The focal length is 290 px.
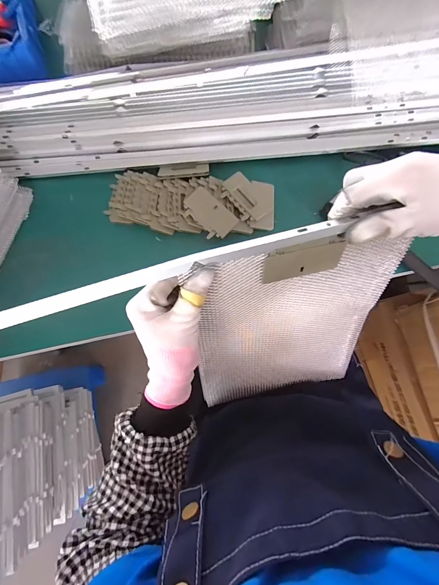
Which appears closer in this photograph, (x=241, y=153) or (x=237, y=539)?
(x=237, y=539)

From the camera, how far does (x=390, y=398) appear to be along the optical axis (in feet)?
2.589

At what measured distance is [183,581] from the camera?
0.192m

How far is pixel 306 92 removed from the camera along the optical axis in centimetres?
49.3

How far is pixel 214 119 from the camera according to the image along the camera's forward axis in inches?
19.91

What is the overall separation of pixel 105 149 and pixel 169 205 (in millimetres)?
160

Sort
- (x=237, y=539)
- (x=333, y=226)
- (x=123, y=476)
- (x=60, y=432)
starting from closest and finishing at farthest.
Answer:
1. (x=237, y=539)
2. (x=333, y=226)
3. (x=123, y=476)
4. (x=60, y=432)

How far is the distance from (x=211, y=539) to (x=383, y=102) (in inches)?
24.78

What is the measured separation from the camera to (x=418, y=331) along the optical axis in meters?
0.630

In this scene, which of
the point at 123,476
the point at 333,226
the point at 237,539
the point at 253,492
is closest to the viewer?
the point at 237,539

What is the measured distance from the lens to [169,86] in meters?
0.473

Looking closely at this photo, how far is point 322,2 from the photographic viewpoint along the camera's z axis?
1.395 feet

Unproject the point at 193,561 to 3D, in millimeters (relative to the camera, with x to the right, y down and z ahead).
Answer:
(-18, 186, 202)

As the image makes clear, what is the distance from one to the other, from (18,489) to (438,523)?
0.670m

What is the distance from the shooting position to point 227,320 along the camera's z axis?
46.6 cm

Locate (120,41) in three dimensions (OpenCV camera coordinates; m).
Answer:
(-0.154, -0.394, 0.459)

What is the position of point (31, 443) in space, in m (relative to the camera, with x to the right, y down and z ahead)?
(-0.392, 0.314, 0.610)

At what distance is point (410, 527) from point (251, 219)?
402 mm

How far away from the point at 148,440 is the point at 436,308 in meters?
0.598

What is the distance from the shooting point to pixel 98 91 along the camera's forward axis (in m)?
0.467

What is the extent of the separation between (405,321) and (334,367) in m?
0.287

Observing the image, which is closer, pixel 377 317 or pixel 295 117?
pixel 295 117

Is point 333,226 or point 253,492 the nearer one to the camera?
point 253,492
